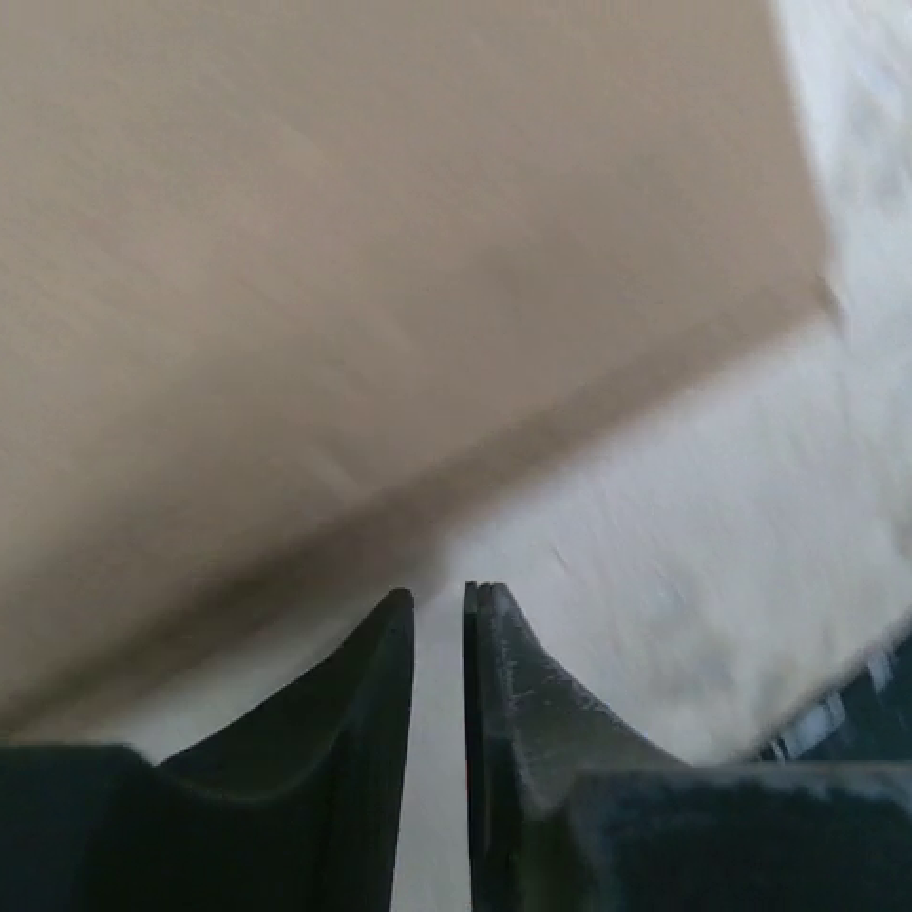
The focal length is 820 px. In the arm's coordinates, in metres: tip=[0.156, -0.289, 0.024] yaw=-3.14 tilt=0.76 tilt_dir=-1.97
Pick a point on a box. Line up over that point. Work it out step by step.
Box: at (151, 285)
Spot straight below the gripper: (427, 575)
Offset right in the picture ≈ -0.048 m
Offset up in the picture ≈ 0.055 m
Picture right, in the arm's axes = (cos(yaw), sin(yaw)) = (cos(-3.14), sin(-3.14)) = (-1.000, -0.002)
Picture up, in the arm's axes = (-sin(yaw), cos(yaw)) = (0.002, -1.000)
Move = offset right × picture right + offset up × picture up = -0.048 × (-1.000, -0.002) + 0.055 × (0.002, -1.000) = (0.048, -0.055) m
Goal = tip + move = (0.156, -0.289) + (0.048, -0.055) = (0.204, -0.344) m
Distance to move = √(0.048² + (-0.055)²) = 0.073 m
Lined up already (within 0.02 m)? 0.073 ≥ 0.02, so no
